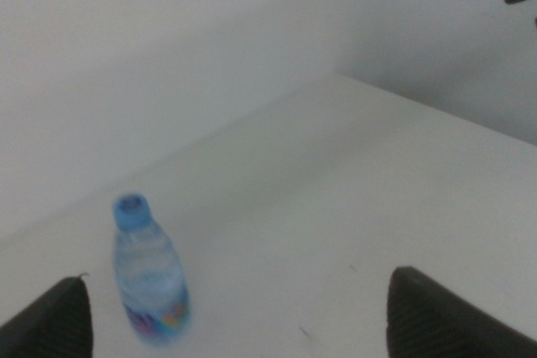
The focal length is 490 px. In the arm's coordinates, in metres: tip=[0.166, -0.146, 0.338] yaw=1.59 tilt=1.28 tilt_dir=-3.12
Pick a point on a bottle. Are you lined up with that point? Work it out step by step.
Bottle: pixel (151, 278)
Spot straight below the gripper: below the image
Error right in the image ≈ -0.079 m
Error up in the image ≈ 0.219 m
Image right, in the arm's axes = (cos(yaw), sin(yaw)) = (cos(1.59), sin(1.59)) = (-0.019, 1.000)
Image up, in the arm's axes = (-sin(yaw), cos(yaw)) = (-1.000, -0.019)
Move = error right × image right + error up × image up = -0.079 × (-0.019, 1.000) + 0.219 × (-1.000, -0.019) = (-0.217, -0.083) m
New position = tip + move = (0.166, -0.146) + (-0.217, -0.083) = (-0.051, -0.229) m
Length of the move = √((-0.217)² + (-0.083)²) = 0.232 m
Lined up (within 0.02 m)? 0.232 ≥ 0.02, so no
